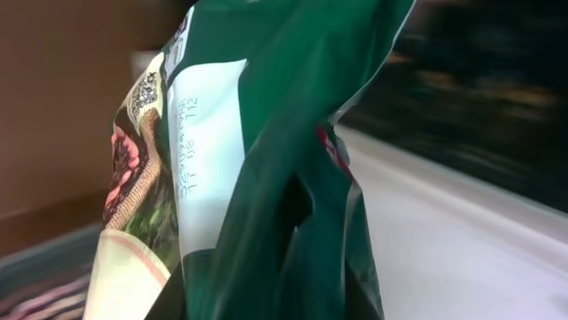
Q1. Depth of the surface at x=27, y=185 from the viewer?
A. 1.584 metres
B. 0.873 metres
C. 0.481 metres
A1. B. 0.873 metres

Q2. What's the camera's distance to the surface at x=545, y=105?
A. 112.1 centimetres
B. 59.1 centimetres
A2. B. 59.1 centimetres

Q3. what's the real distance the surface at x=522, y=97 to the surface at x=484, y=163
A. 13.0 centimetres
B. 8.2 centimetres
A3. A. 13.0 centimetres

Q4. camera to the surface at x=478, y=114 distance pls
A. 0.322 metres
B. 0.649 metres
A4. B. 0.649 metres

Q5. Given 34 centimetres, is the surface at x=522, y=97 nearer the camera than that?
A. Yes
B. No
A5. B. No

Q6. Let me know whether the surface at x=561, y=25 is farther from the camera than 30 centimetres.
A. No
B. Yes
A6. B. Yes

